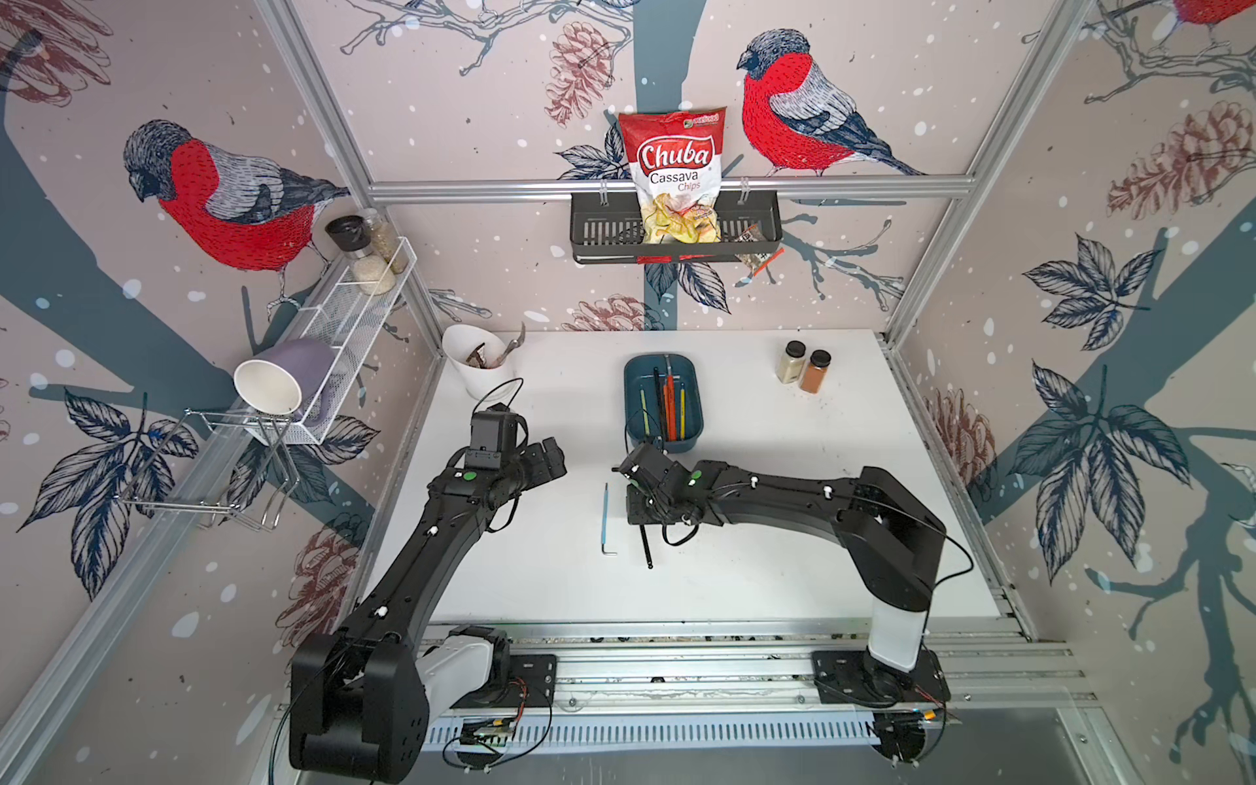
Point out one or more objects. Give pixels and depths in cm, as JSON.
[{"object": "long black hex key", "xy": [655, 369], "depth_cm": 113.3}, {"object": "red hex key", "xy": [671, 384], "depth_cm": 110.7}, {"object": "green hex key", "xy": [645, 405], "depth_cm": 109.2}, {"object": "purple white cup", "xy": [288, 375], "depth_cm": 61.8}, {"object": "black lid spice jar", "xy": [352, 234], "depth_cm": 79.1}, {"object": "metal wire cup rack", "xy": [241, 465], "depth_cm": 68.3}]
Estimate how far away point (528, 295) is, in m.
1.18
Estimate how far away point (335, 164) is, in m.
0.88
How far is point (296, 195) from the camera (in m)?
0.80
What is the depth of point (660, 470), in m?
0.69
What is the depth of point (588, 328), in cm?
125.8
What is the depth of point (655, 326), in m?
1.26
